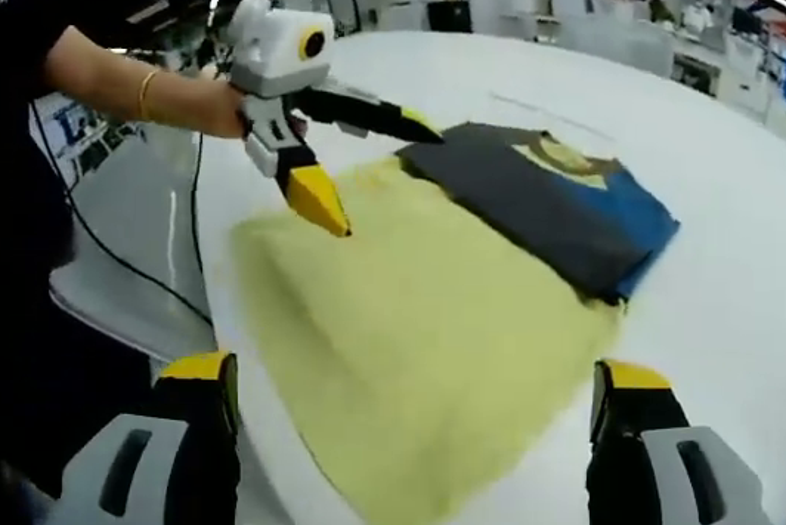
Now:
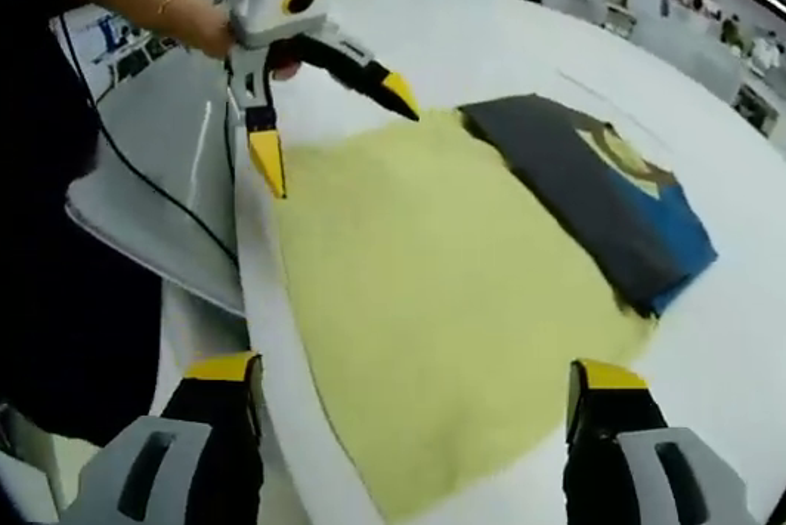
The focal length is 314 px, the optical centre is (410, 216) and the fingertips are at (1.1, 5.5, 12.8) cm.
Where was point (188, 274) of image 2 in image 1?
[173, 350]
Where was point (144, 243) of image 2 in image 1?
[128, 325]
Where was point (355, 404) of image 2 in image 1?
[336, 438]
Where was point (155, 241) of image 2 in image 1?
[140, 323]
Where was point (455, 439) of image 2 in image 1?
[444, 457]
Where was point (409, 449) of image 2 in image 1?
[398, 474]
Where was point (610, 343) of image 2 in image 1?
[579, 338]
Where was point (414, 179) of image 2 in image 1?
[362, 228]
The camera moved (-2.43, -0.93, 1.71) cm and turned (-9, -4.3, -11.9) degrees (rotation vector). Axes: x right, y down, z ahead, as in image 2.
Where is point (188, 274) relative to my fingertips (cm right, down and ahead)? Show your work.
In image 1: (173, 350)
Lens distortion: too large to triangulate
Estimated depth ≈ 19.3 cm
Right of the camera ≈ -16.9 cm
Down from the camera ≈ 4.4 cm
From the fingertips = (right, down, depth) - fingertips = (-16.9, 4.4, 19.3) - (1.1, 5.5, 12.8) = (-18.0, -1.1, 6.5) cm
Between the fingers? no
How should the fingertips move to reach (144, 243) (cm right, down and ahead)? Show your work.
In image 1: (128, 325)
Lens distortion: too large to triangulate
Estimated depth ≈ 16.3 cm
Right of the camera ≈ -18.9 cm
Down from the camera ≈ 1.9 cm
From the fingertips = (right, down, depth) - fingertips = (-18.9, 1.9, 16.3) - (1.1, 5.5, 12.8) = (-20.0, -3.6, 3.5) cm
Between the fingers? no
